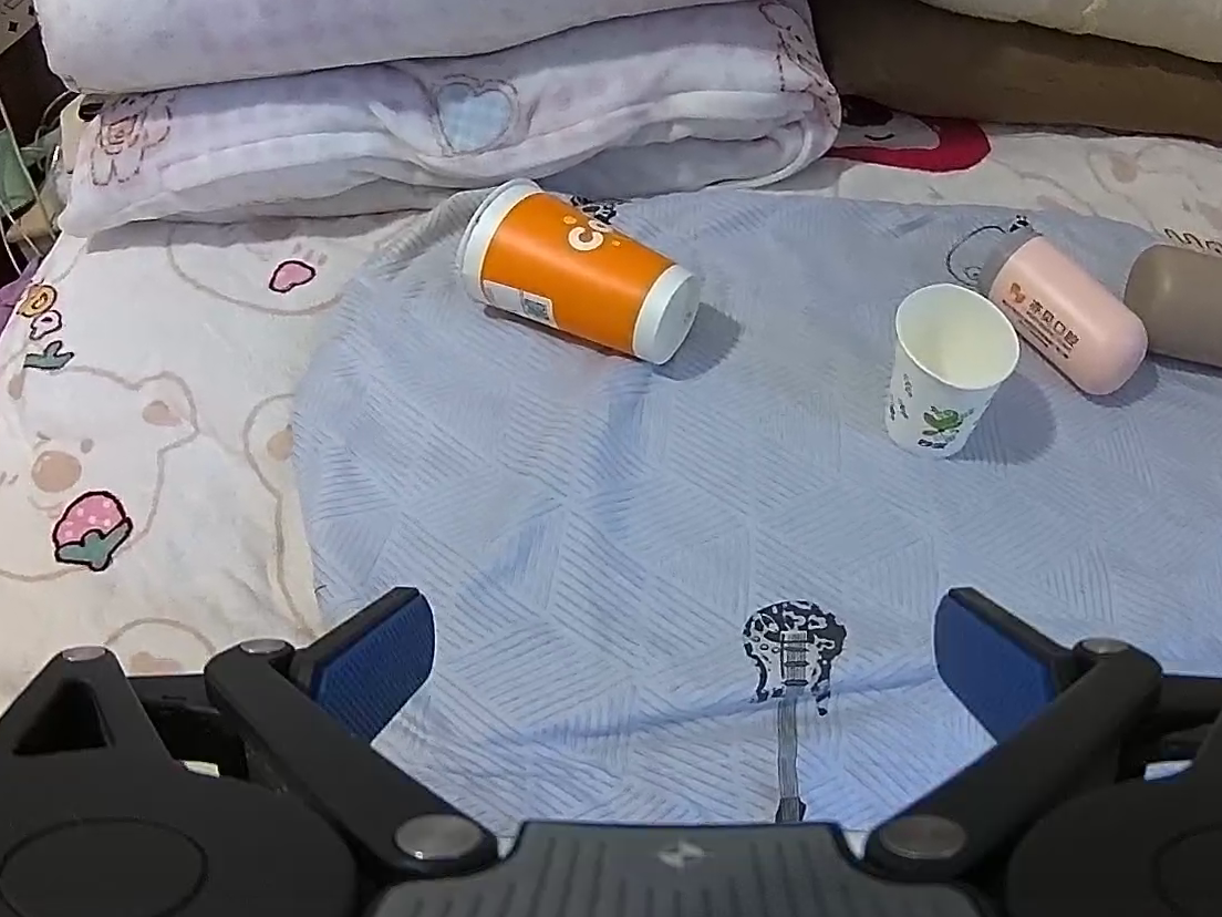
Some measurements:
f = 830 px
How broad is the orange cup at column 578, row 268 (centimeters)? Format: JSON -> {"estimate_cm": 7.2}
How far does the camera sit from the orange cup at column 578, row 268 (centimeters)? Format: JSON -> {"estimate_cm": 47.5}
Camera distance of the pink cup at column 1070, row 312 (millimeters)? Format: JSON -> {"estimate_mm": 469}
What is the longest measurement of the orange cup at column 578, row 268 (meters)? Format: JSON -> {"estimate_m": 0.151}
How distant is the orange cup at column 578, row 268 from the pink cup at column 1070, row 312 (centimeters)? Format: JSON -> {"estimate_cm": 30.2}
